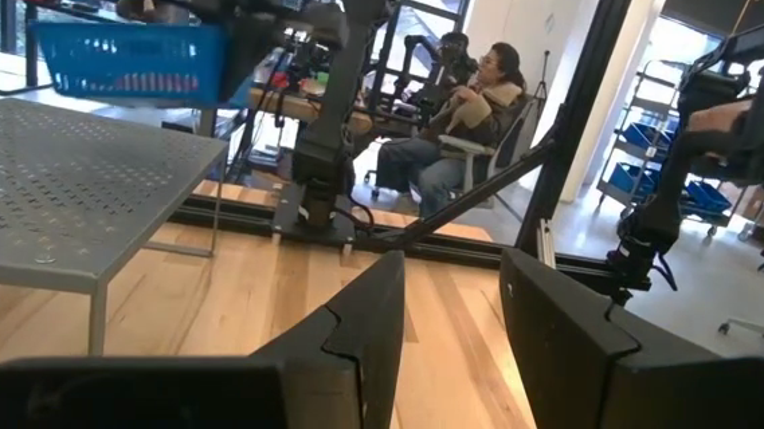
To grasp the blue bin near column 114, row 60, the gripper must open about 5.9 cm.
